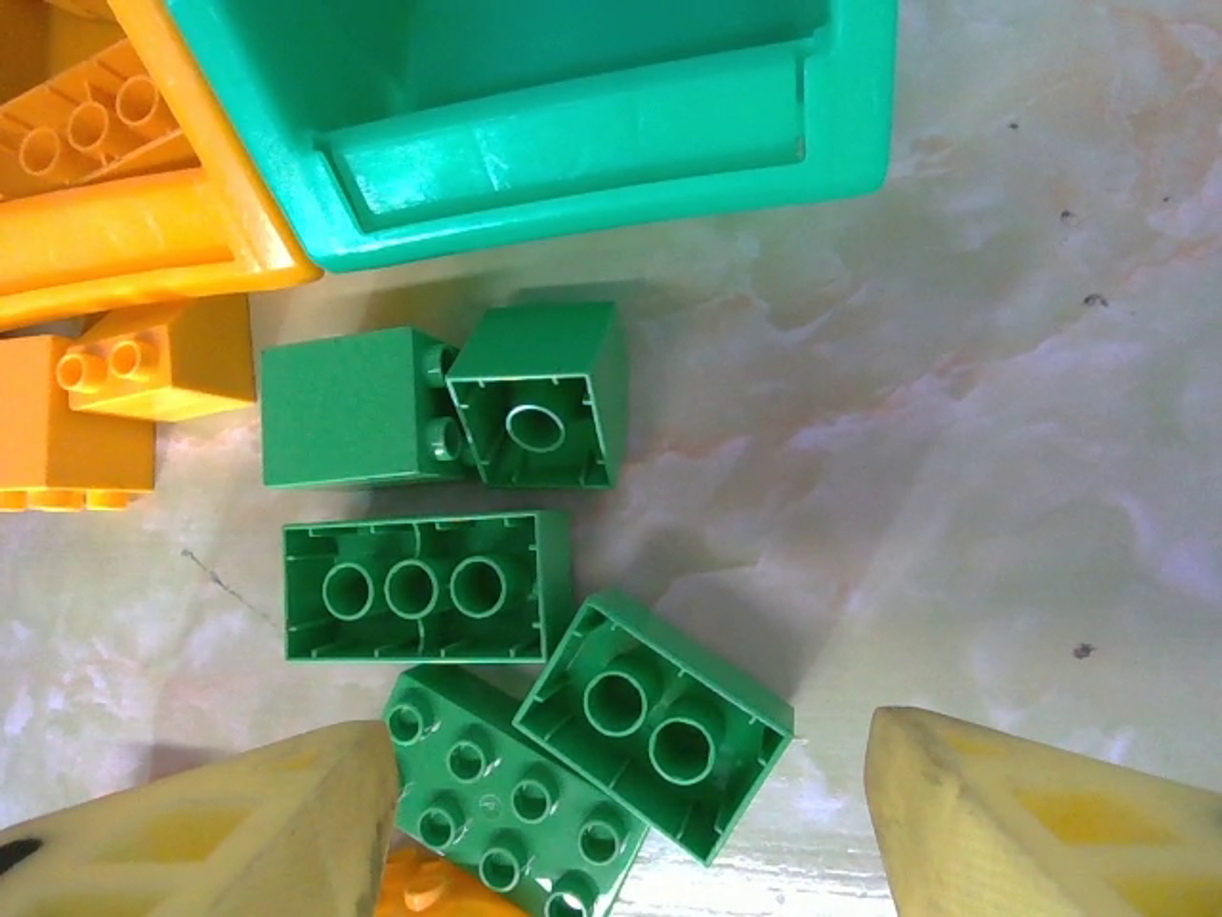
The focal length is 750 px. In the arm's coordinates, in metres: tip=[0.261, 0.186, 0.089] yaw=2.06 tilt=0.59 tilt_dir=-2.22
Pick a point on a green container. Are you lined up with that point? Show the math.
Green container: pixel (413, 128)
Spot straight below the gripper: (707, 668)
Offset right in the picture ~ -0.048 m
Offset up in the picture ~ 0.106 m
Picture right, in the arm's axes = (cos(yaw), sin(yaw)) = (cos(2.06), sin(2.06)) = (-0.470, 0.883)
Picture up, in the arm's axes = (-sin(yaw), cos(yaw)) = (-0.883, -0.470)
Move = offset right * picture right + offset up * picture up = -0.048 * (-0.470, 0.883) + 0.106 * (-0.883, -0.470) = (-0.071, -0.092) m
New position = tip + move = (0.261, 0.186) + (-0.071, -0.092) = (0.190, 0.094) m
Length of the move = sqrt((-0.071)**2 + (-0.092)**2) = 0.116 m
Lined up (within 0.02 m)? 0.116 >= 0.02, so no
